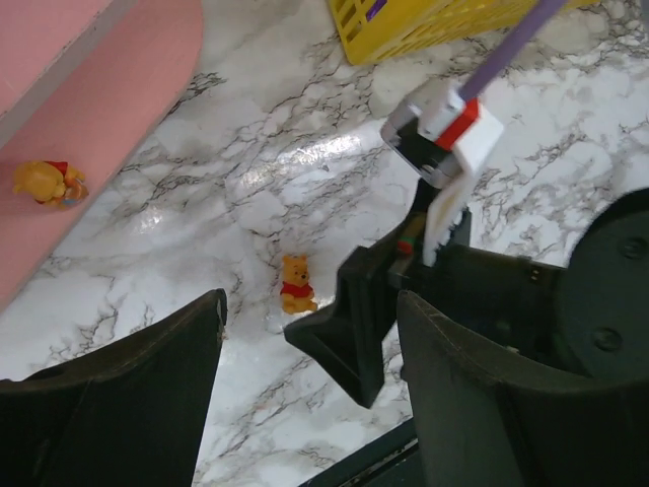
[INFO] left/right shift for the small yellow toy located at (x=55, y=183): Left 16.6 cm
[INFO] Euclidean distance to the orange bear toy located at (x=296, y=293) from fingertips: 20.3 cm
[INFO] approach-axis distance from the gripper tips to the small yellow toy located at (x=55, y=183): 11.0 cm
